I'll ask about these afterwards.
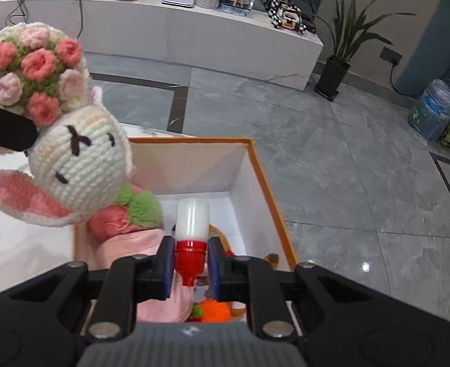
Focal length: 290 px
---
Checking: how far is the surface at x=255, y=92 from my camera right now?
~1.421 m
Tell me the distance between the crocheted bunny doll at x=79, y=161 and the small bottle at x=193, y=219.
~0.065 m
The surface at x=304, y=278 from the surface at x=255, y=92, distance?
~1.423 m
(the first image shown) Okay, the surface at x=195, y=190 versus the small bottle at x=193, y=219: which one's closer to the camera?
The small bottle at x=193, y=219
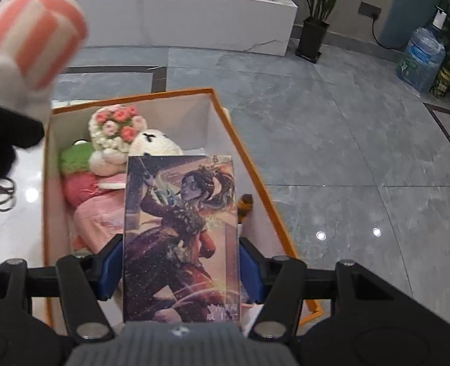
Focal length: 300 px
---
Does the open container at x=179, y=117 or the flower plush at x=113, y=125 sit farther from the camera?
The open container
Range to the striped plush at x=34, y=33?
~0.103 m
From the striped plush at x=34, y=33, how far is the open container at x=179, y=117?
~0.293 m
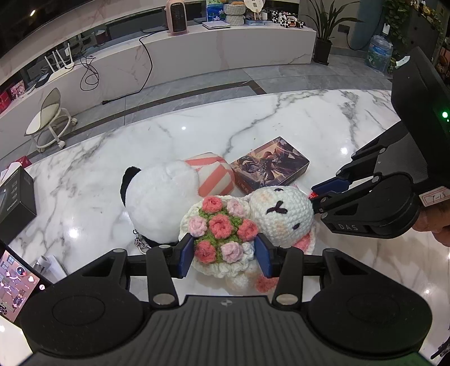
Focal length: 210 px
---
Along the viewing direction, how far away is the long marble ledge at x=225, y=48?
~1.125 m
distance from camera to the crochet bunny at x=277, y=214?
~0.155 m
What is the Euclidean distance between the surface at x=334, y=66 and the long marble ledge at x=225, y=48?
~1.000 m
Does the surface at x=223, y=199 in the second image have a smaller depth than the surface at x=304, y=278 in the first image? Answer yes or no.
No
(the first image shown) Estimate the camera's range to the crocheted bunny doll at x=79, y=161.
~0.135 m
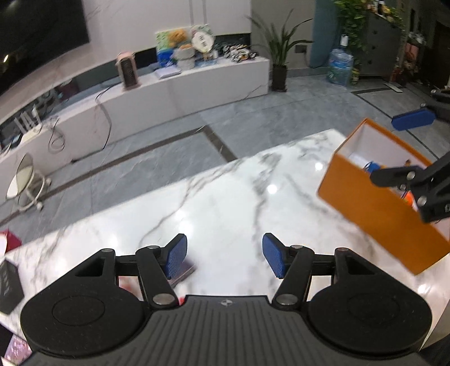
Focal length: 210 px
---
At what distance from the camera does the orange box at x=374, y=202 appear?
~0.295 m
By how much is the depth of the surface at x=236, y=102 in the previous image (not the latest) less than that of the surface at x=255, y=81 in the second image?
0.971 m
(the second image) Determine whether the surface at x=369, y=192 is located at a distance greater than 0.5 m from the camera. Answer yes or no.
Yes
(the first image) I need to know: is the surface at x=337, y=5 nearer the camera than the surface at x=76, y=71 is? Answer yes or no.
No
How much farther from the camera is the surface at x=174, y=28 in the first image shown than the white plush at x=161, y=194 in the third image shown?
1.094 m
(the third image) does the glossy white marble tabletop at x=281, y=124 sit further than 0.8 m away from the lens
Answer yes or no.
No
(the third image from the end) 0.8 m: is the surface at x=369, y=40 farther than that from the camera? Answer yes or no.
Yes
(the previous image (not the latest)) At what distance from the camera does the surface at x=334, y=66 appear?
~1.416 m
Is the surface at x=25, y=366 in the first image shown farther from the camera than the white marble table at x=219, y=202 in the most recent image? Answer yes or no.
No
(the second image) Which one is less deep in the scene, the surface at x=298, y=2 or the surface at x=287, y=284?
The surface at x=287, y=284
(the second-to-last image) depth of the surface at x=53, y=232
~0.220 m
